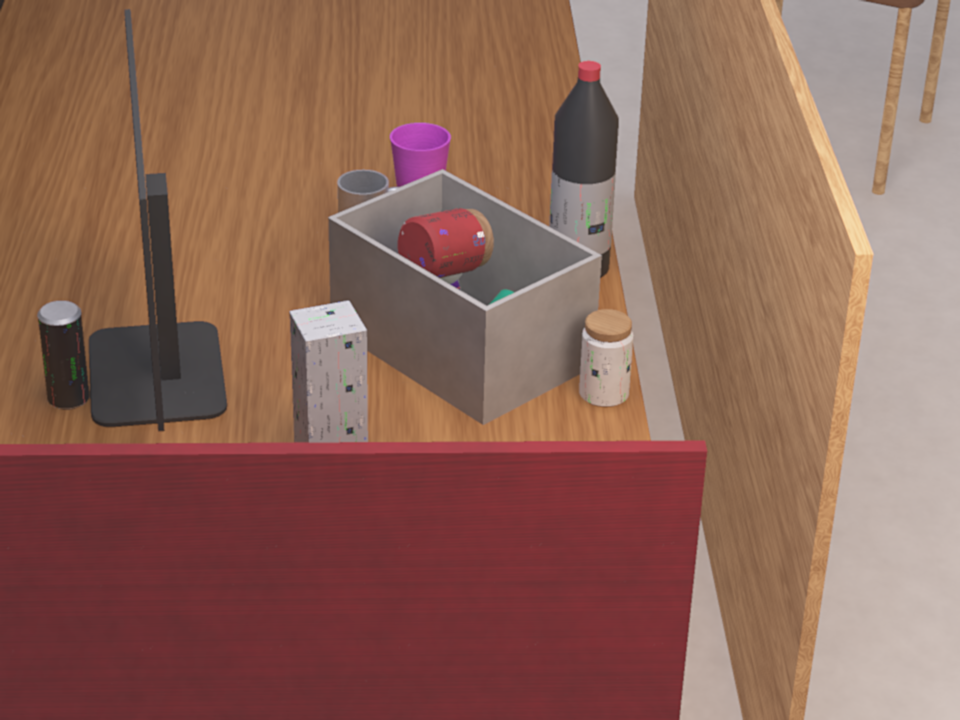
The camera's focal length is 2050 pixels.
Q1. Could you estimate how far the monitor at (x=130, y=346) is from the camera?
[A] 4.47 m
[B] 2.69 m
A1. [B] 2.69 m

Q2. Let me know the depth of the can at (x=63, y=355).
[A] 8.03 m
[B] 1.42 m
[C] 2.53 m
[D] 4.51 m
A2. [C] 2.53 m

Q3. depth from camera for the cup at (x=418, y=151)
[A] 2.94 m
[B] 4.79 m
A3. [A] 2.94 m

